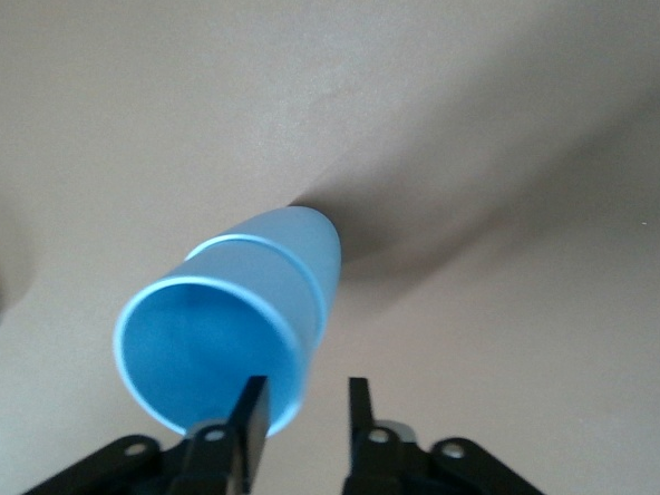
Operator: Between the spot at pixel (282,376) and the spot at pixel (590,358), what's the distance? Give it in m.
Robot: 0.226 meters
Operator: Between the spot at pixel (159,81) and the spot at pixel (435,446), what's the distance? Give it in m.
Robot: 0.289 meters
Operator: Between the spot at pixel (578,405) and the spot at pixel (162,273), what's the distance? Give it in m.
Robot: 0.334 meters
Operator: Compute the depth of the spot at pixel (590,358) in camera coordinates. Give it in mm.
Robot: 293 millimeters
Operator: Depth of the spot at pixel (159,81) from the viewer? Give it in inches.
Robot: 11.8 inches
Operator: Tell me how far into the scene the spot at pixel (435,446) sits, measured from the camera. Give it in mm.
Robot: 112 millimeters
